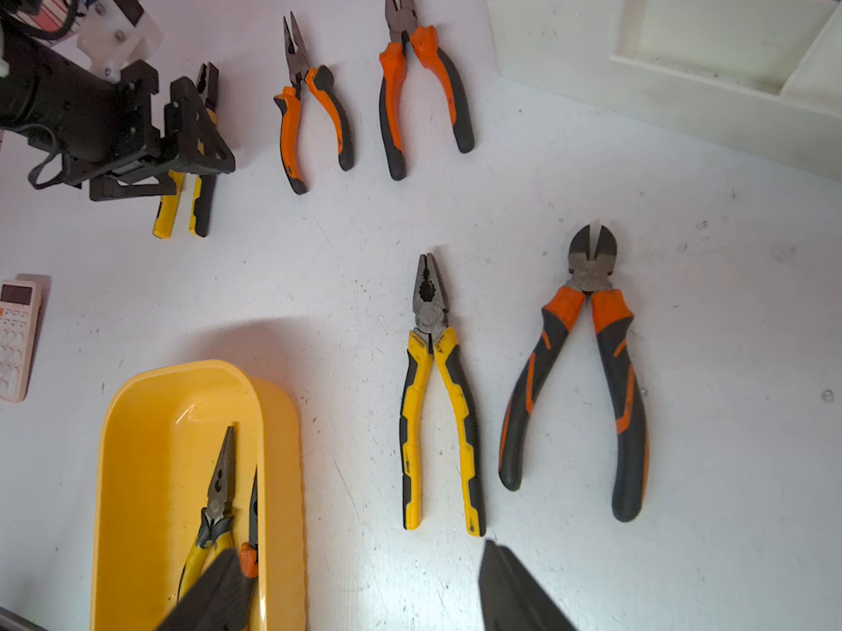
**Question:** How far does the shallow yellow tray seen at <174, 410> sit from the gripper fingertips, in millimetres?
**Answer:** 335 mm

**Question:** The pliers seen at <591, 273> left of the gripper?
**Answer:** no

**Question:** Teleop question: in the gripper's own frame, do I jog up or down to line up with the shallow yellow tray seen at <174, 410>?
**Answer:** down

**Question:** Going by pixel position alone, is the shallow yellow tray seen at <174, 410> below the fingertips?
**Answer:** no

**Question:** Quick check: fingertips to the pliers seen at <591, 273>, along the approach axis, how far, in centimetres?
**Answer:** 17.7 cm

